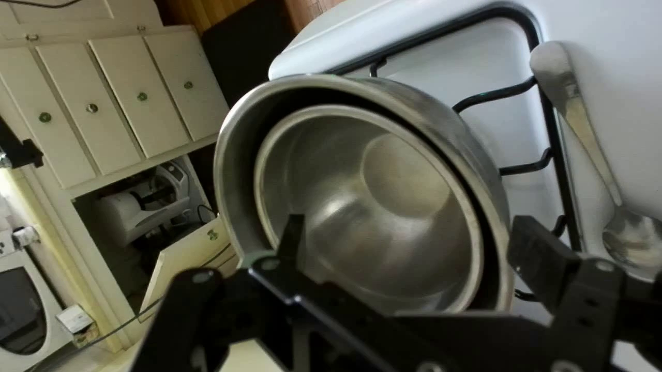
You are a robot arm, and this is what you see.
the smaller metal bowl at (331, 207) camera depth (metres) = 0.31
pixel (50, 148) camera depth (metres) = 1.30
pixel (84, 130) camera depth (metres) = 1.39
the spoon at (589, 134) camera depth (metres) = 0.27
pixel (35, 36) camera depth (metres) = 1.32
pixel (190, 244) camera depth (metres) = 1.20
